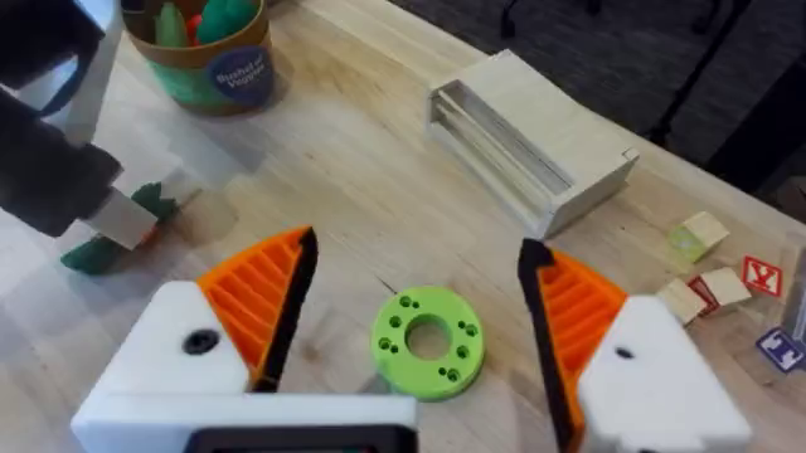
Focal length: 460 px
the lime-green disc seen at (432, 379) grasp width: 8.6 centimeters
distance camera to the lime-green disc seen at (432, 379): 34.1 centimeters
